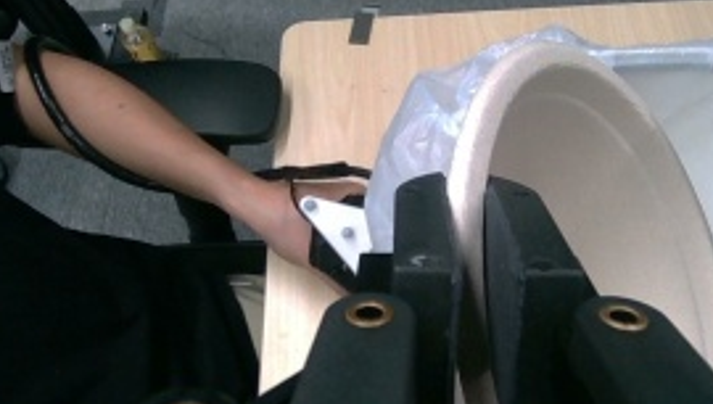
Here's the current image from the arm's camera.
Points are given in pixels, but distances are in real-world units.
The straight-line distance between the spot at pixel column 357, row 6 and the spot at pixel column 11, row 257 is 122 centimetres.
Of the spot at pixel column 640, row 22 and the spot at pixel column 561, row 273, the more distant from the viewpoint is the spot at pixel column 640, row 22.
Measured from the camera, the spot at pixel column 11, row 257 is 45 centimetres away.
